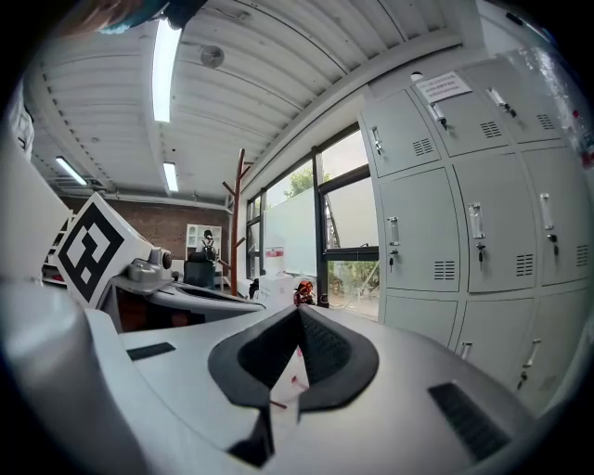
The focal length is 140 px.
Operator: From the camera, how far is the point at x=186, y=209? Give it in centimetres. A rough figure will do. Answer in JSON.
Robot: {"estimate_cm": 348}
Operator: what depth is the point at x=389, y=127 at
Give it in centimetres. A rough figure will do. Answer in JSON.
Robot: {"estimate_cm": 46}
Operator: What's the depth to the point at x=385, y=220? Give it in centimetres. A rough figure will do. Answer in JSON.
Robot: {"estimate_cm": 50}
